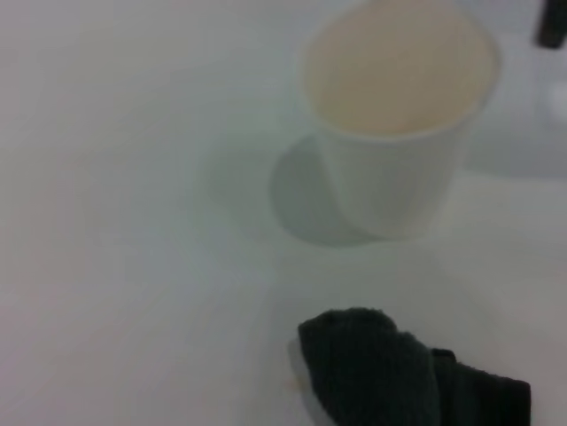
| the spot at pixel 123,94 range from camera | 32.5 cm |
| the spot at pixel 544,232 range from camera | 23.9 cm |
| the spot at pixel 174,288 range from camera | 24.9 cm |
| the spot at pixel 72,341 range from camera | 24.2 cm |
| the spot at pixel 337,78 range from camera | 22.0 cm |
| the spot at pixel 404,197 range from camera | 21.1 cm |
